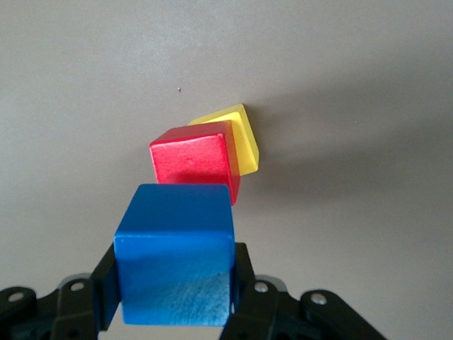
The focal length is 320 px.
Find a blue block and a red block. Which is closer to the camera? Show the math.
Blue block: pixel (175, 242), depth ≈ 13.2 cm
Red block: pixel (191, 154), depth ≈ 19.9 cm
Comparison: 13.2 < 19.9
Answer: blue block
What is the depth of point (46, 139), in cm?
32.6
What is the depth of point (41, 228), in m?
0.357
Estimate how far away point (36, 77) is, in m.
0.311
